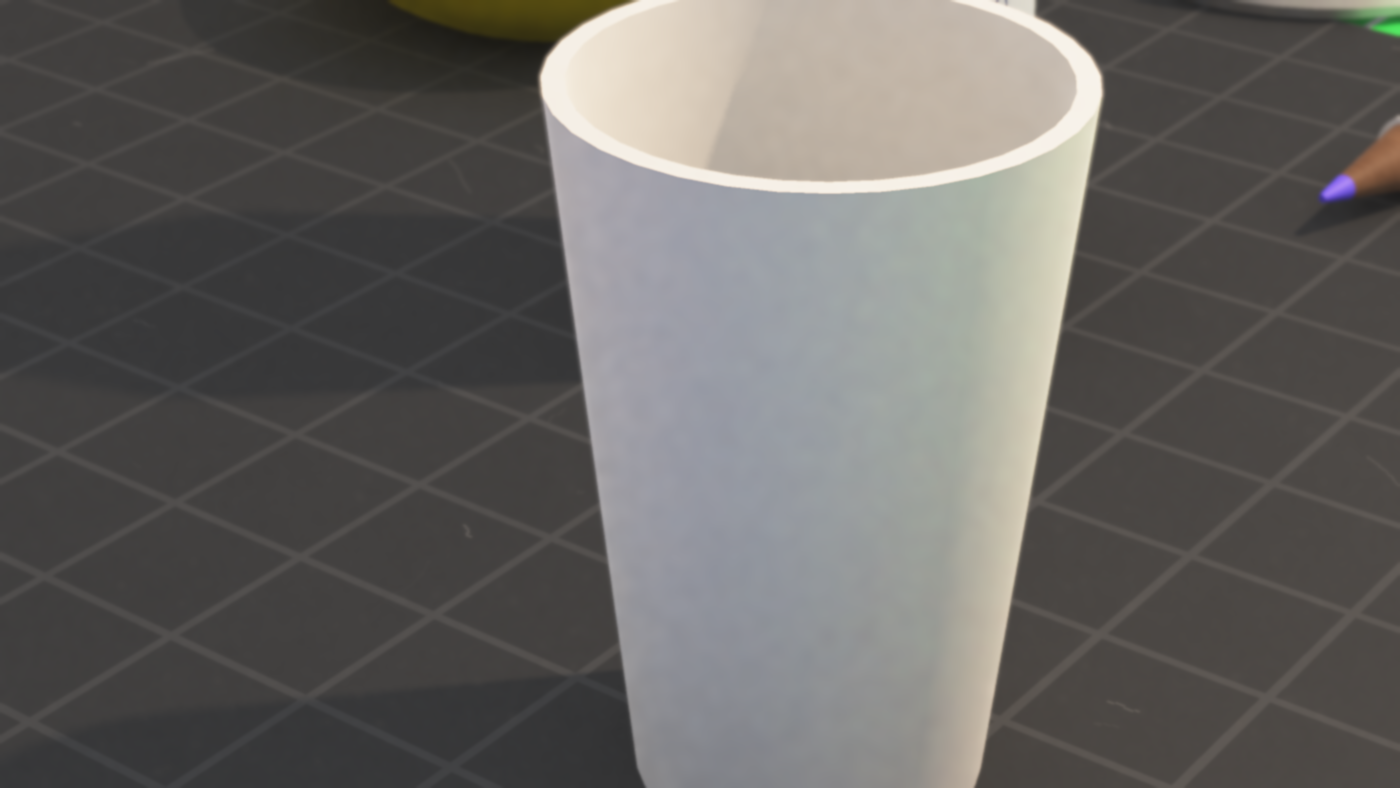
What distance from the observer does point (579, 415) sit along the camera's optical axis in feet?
1.659

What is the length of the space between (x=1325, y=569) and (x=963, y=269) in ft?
0.453

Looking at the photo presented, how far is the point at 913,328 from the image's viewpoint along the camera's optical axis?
350 millimetres

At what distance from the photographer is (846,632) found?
37.5 centimetres

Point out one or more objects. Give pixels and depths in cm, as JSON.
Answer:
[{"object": "cup", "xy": [816, 364], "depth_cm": 35.1}]

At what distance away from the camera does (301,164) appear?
599 millimetres

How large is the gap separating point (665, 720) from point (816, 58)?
0.093 metres

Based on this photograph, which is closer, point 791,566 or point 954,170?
point 954,170

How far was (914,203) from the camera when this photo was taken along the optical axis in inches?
13.39

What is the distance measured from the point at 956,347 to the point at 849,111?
60 millimetres

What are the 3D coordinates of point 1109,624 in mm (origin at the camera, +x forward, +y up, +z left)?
(447, -35, -63)

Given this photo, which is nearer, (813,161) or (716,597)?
(716,597)

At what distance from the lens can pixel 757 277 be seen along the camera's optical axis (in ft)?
1.134

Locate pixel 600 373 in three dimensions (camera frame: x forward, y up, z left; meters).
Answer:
(0.372, 0.003, 0.013)

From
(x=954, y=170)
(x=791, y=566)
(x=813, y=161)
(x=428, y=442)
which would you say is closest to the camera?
(x=954, y=170)

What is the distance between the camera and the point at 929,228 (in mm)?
343

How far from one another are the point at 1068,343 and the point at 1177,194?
0.232ft

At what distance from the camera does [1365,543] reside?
468mm
